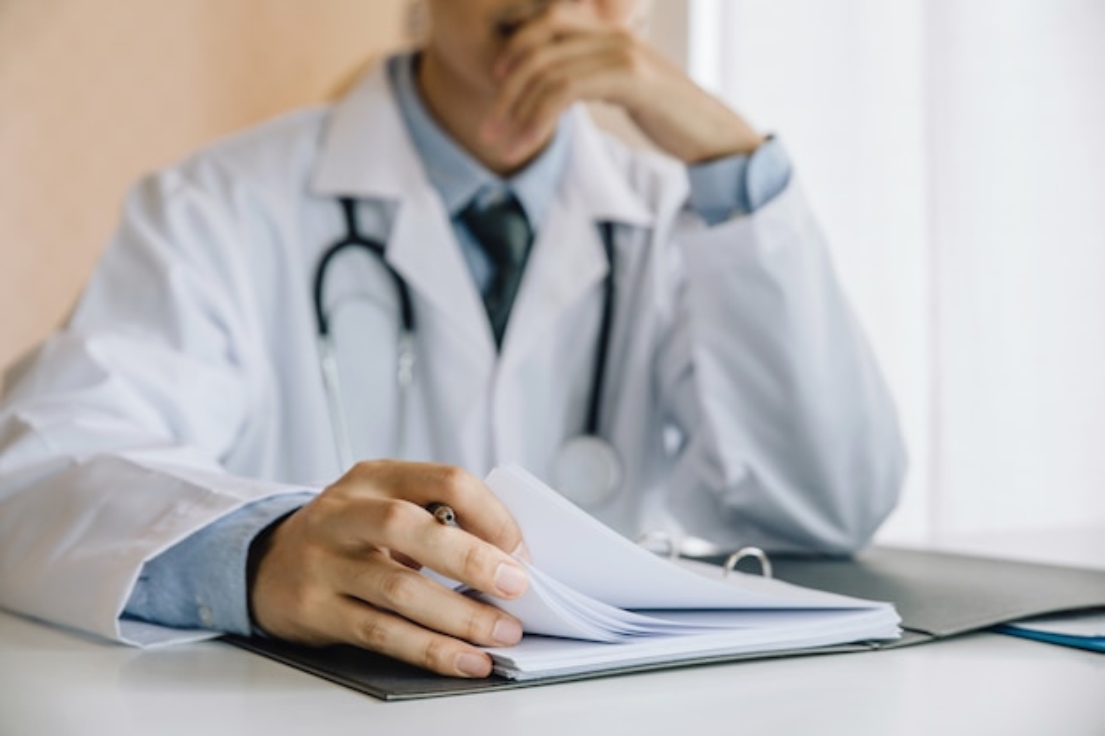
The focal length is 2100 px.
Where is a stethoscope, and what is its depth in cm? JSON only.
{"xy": [569, 463], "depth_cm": 144.0}
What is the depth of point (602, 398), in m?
1.509
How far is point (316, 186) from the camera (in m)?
1.469
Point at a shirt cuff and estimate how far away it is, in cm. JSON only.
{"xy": [207, 572], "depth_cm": 103.3}
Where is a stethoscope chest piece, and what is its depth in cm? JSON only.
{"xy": [586, 470], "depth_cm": 144.3}
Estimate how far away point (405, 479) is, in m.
0.969
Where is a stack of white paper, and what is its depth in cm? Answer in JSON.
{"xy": [650, 600], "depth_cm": 97.5}
